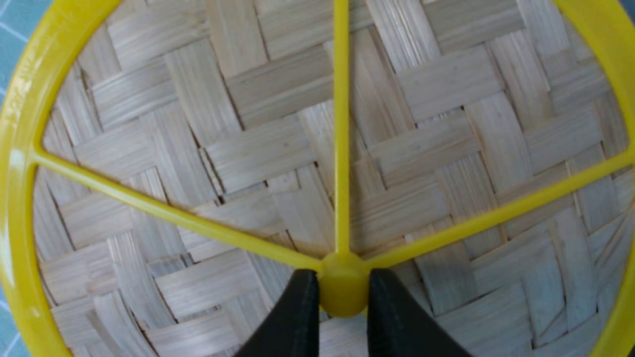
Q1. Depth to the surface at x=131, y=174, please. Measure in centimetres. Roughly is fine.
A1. 14 centimetres

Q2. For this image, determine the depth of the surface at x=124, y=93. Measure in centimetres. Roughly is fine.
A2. 13 centimetres

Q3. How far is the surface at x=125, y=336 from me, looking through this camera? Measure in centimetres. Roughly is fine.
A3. 14 centimetres

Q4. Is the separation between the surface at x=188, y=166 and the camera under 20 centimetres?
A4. yes

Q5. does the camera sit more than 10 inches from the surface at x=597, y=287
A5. no

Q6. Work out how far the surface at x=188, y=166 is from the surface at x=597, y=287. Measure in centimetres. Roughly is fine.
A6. 14 centimetres

